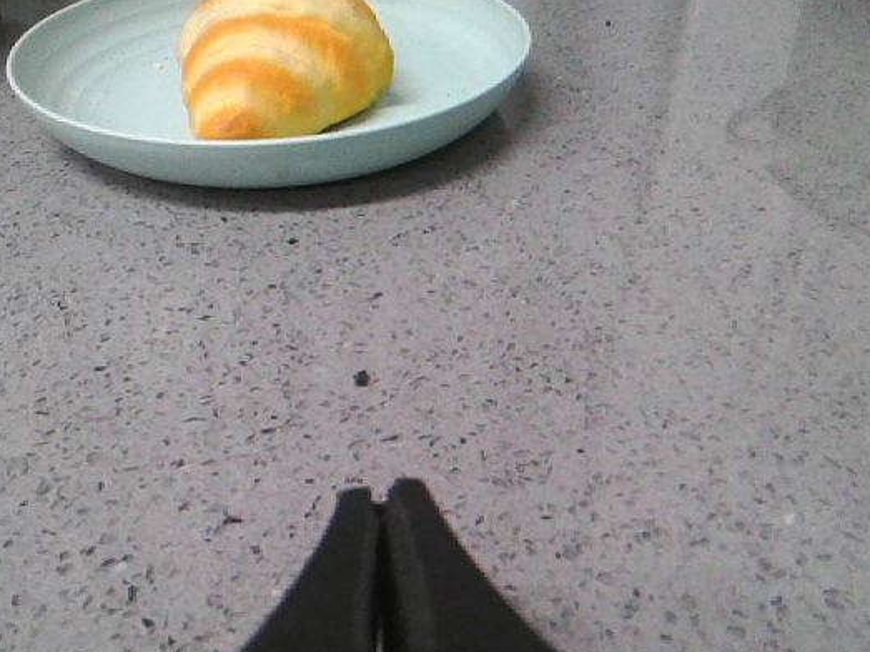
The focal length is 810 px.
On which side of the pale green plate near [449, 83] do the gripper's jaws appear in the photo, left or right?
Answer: Left
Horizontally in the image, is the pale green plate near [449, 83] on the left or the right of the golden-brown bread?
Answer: Right
